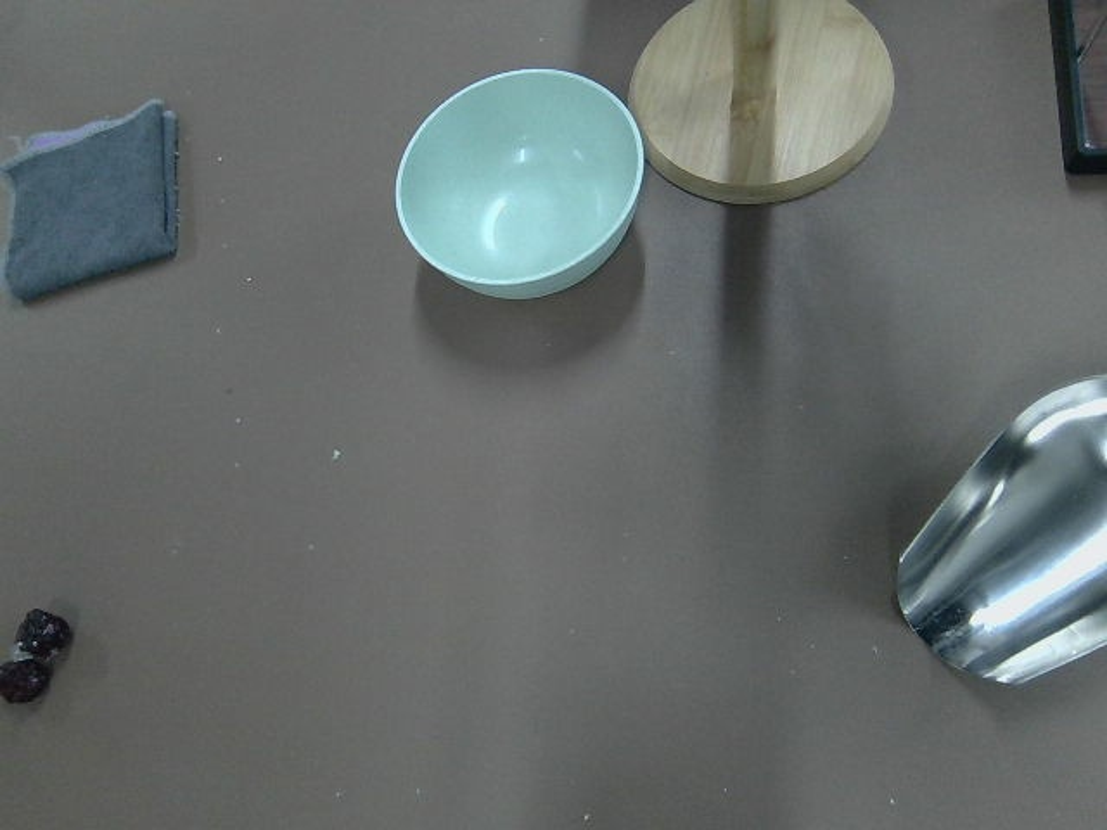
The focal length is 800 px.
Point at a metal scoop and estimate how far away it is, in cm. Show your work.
Position in the image: (1021, 554)
Edge pixels: (1001, 433), (1001, 682)
Span in pixels = 682 - 433 = 249 px
Real span ≈ 10.6 cm
Depth = focal length · real span / span in pixels = 800 · 10.6 / 249 = 34.1 cm
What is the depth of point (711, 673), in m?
0.374
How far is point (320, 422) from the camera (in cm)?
46.0
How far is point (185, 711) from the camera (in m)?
0.421
